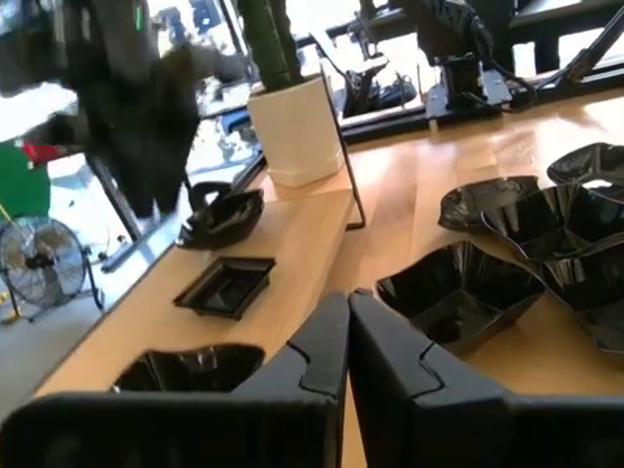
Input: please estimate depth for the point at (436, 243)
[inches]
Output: 15.8
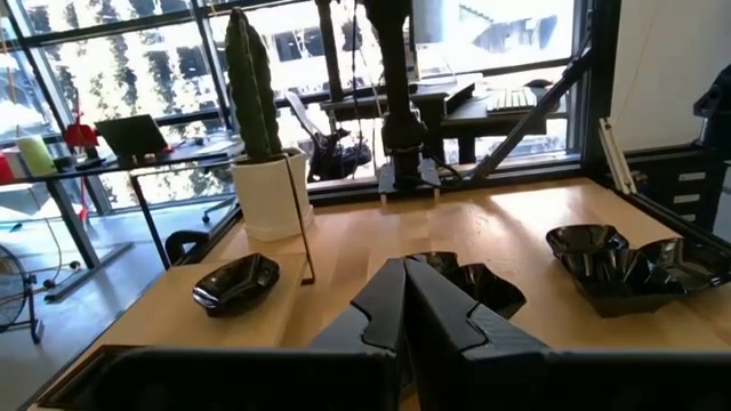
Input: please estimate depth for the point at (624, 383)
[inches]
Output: 1.3
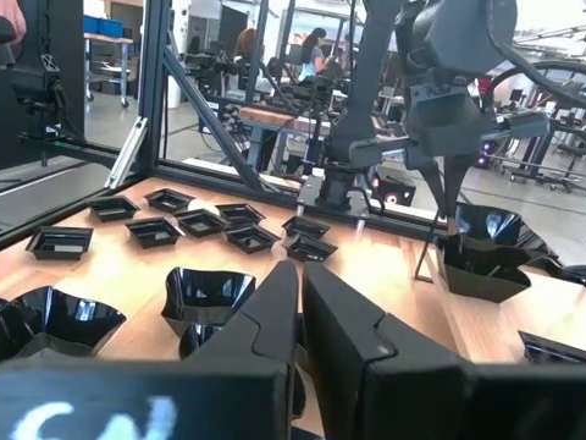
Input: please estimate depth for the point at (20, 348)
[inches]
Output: 11.4
